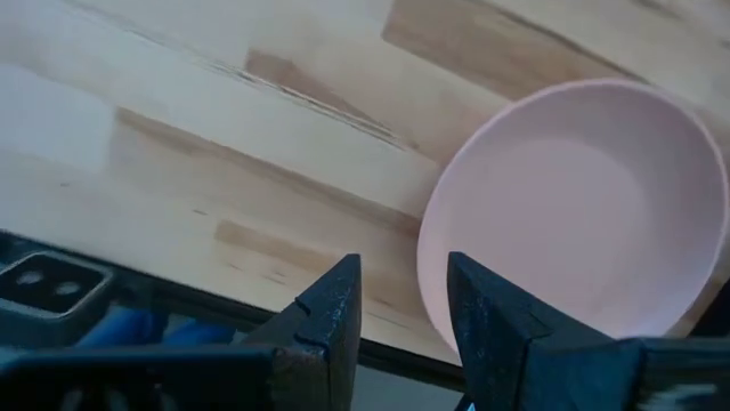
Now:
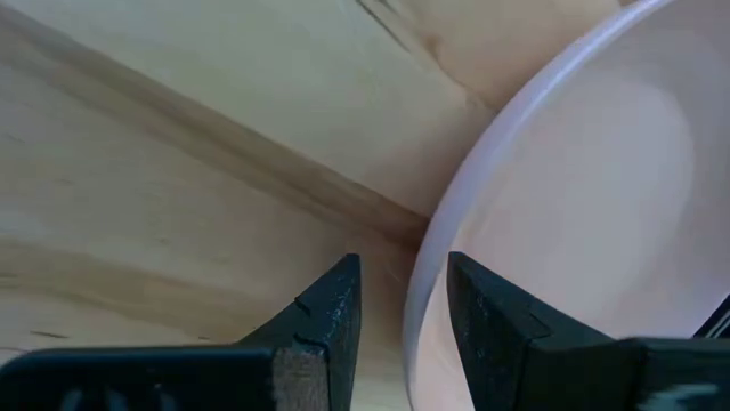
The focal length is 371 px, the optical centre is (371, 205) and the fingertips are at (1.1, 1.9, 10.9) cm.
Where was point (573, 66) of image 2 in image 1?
[486, 128]
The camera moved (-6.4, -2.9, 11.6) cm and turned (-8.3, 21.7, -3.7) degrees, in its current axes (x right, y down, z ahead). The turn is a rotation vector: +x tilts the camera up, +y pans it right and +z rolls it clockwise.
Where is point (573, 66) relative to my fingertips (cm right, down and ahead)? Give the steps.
Same point in image 1: (486, 128)
Lens distortion: small
With the camera's turn undone = (486, 128) rotated by (8.3, -21.7, 3.7) degrees = (350, 77)
Disparity in x = 350 - 573 = -223 px
Pixels from centre = 350 - 371 = -21 px
Depth = (focal length · move right - pixels from centre · move ahead) / disparity = (371 · (-6.4) - (-21) · 11.6) / (-223) = (-2374.4 - (-243.6)) / (-223) = -2130.8 / (-223) = 9.6 cm
Right of the camera = (x - centre x) · depth / focal length = (573 - 371) · 9.6 / 371 = 5.2 cm
Down from the camera = (y - centre y) · depth / focal length = (66 - 205) · 9.6 / 371 = -3.6 cm
Offset = (right, down, depth) - fingertips = (5.2, -3.6, 9.6) - (1.1, 1.9, 10.9) = (4.1, -5.5, -1.3) cm
If I closed now, would that point be between the fingertips? no
